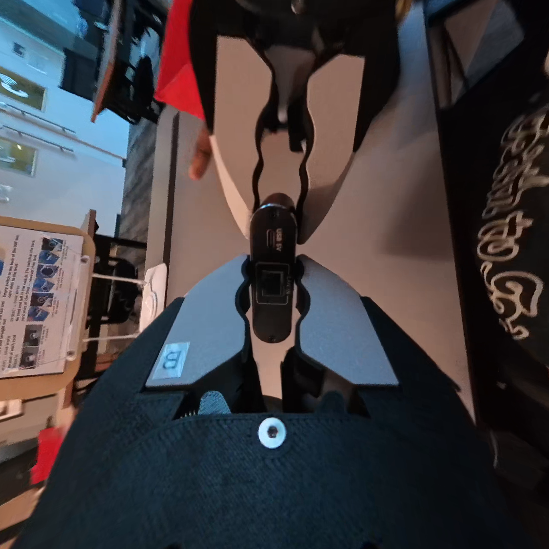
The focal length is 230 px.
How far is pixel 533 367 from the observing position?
155 millimetres

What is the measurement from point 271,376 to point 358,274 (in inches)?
6.64

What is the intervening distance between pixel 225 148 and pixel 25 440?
5.635 meters

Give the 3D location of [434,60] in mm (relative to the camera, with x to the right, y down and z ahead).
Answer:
(143, -191, 206)

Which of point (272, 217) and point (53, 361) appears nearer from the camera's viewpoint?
point (272, 217)

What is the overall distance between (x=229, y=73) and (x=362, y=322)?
0.415ft

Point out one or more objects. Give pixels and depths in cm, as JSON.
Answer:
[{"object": "switch", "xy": [272, 285], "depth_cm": 11.7}, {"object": "pale table", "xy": [371, 208], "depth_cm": 22.8}]

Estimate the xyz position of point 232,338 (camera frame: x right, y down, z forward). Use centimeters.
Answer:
(-1.4, 2.1, 7.6)

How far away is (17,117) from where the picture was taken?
11.347ft

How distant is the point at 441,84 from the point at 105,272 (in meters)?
1.879

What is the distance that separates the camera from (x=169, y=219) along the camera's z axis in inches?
24.15

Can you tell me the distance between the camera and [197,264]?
47.3cm

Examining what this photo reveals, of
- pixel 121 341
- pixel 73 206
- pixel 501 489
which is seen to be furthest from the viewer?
pixel 73 206

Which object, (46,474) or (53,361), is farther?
(46,474)

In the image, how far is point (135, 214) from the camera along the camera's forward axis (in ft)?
11.763

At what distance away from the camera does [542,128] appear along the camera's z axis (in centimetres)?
15.7

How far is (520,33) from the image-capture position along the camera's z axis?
26.3 cm

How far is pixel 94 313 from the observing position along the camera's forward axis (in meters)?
1.584
